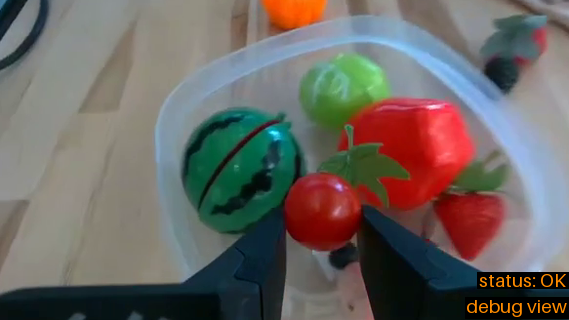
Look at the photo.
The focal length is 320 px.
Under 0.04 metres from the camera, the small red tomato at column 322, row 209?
no

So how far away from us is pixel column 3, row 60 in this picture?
0.269 metres

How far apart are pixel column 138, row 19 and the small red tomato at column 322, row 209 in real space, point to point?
0.283 metres

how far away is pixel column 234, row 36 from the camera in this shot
0.266 metres

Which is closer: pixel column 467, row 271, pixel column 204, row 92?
pixel column 467, row 271

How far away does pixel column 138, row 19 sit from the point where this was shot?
0.290 metres

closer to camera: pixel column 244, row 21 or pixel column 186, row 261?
pixel column 186, row 261

